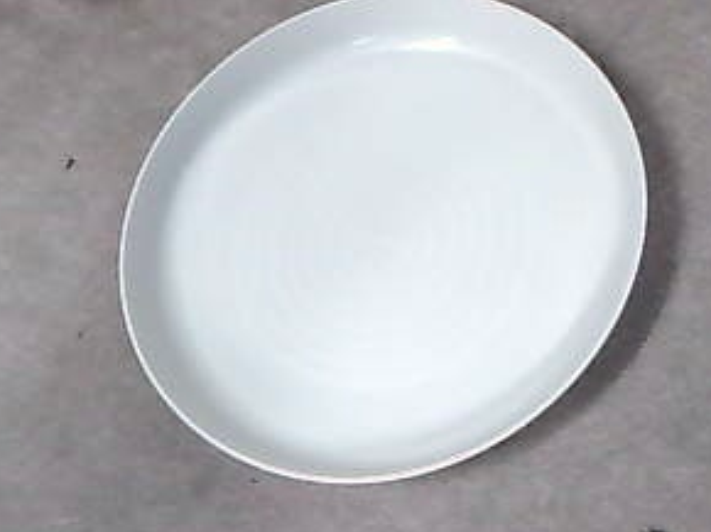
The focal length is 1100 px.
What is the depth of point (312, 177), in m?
0.409
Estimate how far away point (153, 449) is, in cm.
39.4
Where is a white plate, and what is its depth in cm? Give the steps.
Position in the image: (386, 221)
Edges: (191, 427), (573, 45)
Size in the image = sqrt((573 - 191)^2 + (427 - 45)^2) = 540 px
Actual size ≈ 18.5 cm
Depth = focal length * actual size / size in the image = 1100 * 18.5 / 540 = 37.7 cm
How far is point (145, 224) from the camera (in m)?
0.414
